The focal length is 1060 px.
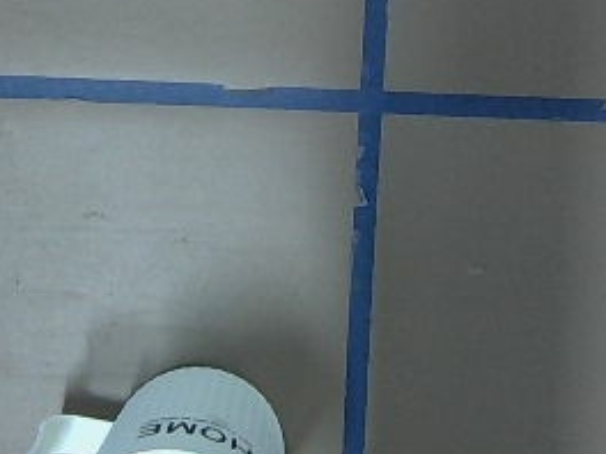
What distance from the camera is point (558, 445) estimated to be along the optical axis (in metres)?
0.493

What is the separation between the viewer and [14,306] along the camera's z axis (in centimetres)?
48.3

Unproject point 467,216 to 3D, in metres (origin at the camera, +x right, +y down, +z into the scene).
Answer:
(0.073, -0.005, 0.469)

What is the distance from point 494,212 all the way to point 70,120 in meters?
0.190

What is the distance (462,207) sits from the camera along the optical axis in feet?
1.537

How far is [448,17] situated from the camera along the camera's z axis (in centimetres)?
44.9

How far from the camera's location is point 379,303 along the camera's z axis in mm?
479

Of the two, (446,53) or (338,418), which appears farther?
(338,418)

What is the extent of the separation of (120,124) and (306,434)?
0.538 feet

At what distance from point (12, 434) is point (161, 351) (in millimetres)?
79

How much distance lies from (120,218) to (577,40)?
21.4cm

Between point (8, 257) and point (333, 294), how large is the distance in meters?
0.145

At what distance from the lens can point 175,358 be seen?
19.22 inches

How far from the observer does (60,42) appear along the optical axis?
455 mm

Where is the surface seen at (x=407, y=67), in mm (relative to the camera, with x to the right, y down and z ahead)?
(45, -69, 454)

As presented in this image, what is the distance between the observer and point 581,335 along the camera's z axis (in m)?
0.481

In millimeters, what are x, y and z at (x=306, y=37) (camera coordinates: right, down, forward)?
(1, -82, 452)

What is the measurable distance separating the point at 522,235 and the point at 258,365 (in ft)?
0.434

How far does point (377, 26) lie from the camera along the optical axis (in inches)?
17.73

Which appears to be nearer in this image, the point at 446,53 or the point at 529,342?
the point at 446,53
